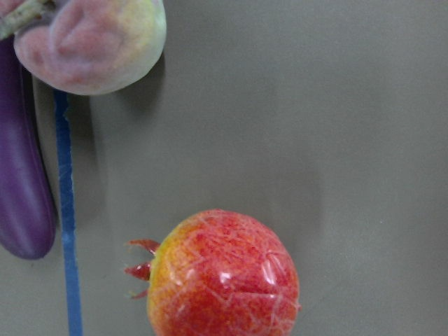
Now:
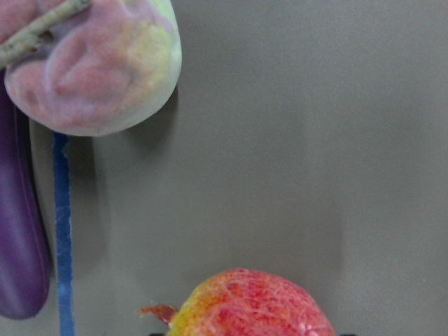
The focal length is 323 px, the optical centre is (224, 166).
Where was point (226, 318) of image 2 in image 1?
[201, 240]
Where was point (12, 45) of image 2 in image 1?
[21, 12]
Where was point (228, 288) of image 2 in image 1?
[205, 220]
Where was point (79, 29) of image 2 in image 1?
out of view
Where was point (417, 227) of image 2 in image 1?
[375, 176]
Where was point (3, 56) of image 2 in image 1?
[13, 22]
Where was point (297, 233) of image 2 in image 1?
[271, 183]
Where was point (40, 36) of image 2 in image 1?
[44, 4]
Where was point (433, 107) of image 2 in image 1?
[388, 70]
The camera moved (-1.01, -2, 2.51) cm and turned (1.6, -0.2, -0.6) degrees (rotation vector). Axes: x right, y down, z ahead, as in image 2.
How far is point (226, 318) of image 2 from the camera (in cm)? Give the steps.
Same point in image 1: (201, 240)
Lens distortion: small
With the camera's turn undone = (201, 240) rotated by (-1.6, 0.2, 0.6) degrees = (201, 249)
Parallax in y = 249 - 318 = -69 px
Pixels from centre = 249 - 166 = 83 px
Depth = (focal length · move down - pixels from centre · move ahead) / parallax = (323 · (-2) - 83 · 2.51) / (-69) = (-646 - 208.33) / (-69) = -854.33 / (-69) = 12.4 cm
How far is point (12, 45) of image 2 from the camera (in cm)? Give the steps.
Same point in image 1: (21, 12)
Lens distortion: small
With the camera's turn undone = (21, 12) rotated by (-1.6, 0.2, 0.6) degrees = (27, 21)
Parallax in y = 21 - 45 = -24 px
Pixels from centre = 21 - 166 = -145 px
Depth = (focal length · move down - pixels from centre · move ahead) / parallax = (323 · (-2) - (-145) · 2.51) / (-24) = (-646 - (-363.95)) / (-24) = -282.05 / (-24) = 11.8 cm
